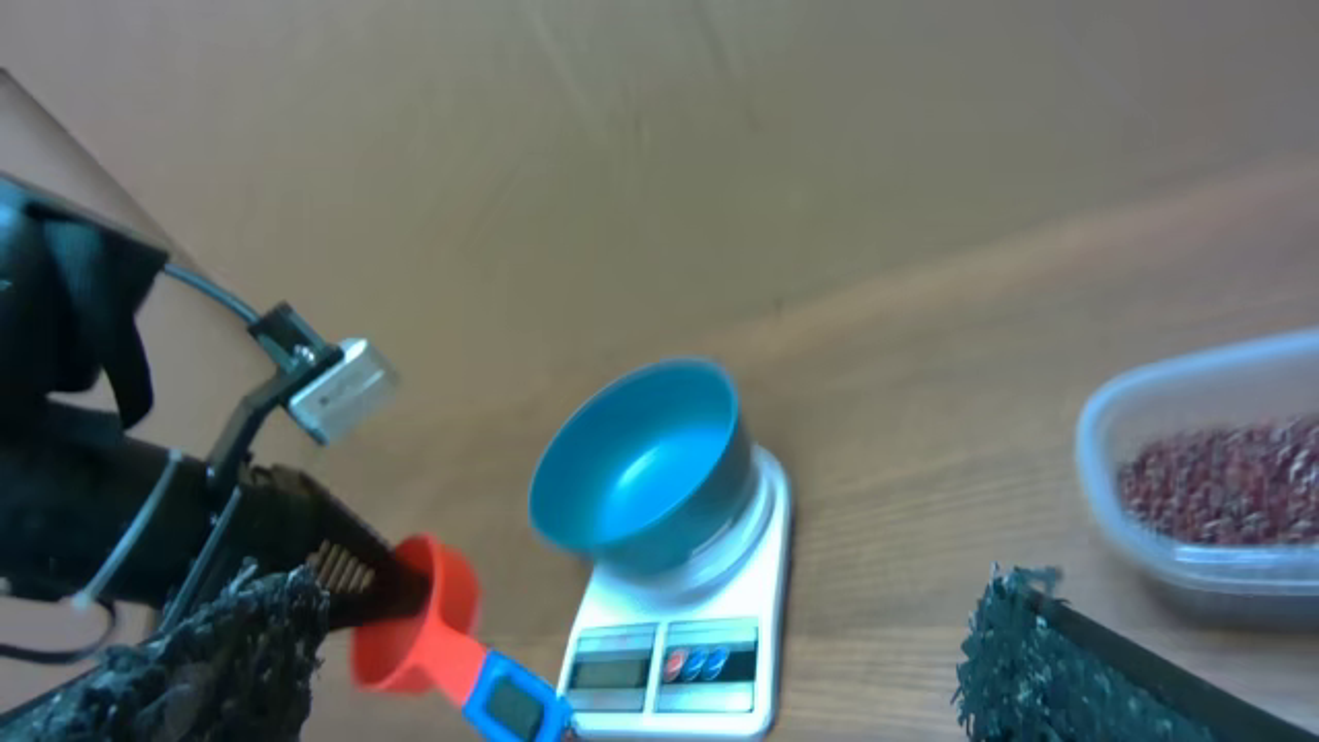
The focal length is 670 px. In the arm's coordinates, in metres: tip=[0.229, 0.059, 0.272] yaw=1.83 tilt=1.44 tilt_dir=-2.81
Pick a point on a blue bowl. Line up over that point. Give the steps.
Blue bowl: pixel (644, 481)
Where the gripper would land: below the picture
Gap right in the picture ~ -0.139 m
Gap up in the picture ~ 0.330 m
Picture right, in the arm's axes = (cos(yaw), sin(yaw)) = (cos(1.83), sin(1.83)) = (-0.256, 0.967)
Picture up, in the arm's axes = (-sin(yaw), cos(yaw)) = (-0.967, -0.256)
Move = gap right * picture right + gap up * picture up = -0.139 * (-0.256, 0.967) + 0.330 * (-0.967, -0.256) = (-0.284, -0.219) m
Target = tip + move = (0.229, 0.059) + (-0.284, -0.219) = (-0.055, -0.160) m
Distance to move = sqrt((-0.284)**2 + (-0.219)**2) = 0.359 m
Lined up to begin with (within 0.02 m)? 0.359 >= 0.02, so no
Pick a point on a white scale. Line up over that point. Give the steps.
White scale: pixel (670, 662)
Where the gripper would land: below the picture
Gap right in the picture ~ -0.132 m
Gap up in the picture ~ 0.187 m
Picture right, in the arm's axes = (cos(yaw), sin(yaw)) = (cos(1.83), sin(1.83)) = (-0.256, 0.967)
Picture up, in the arm's axes = (-sin(yaw), cos(yaw)) = (-0.967, -0.256)
Move = gap right * picture right + gap up * picture up = -0.132 * (-0.256, 0.967) + 0.187 * (-0.967, -0.256) = (-0.147, -0.176) m
Target = tip + move = (0.229, 0.059) + (-0.147, -0.176) = (0.082, -0.117) m
Distance to move = sqrt((-0.147)**2 + (-0.176)**2) = 0.229 m
Lined up to begin with (within 0.02 m)? 0.229 >= 0.02, so no
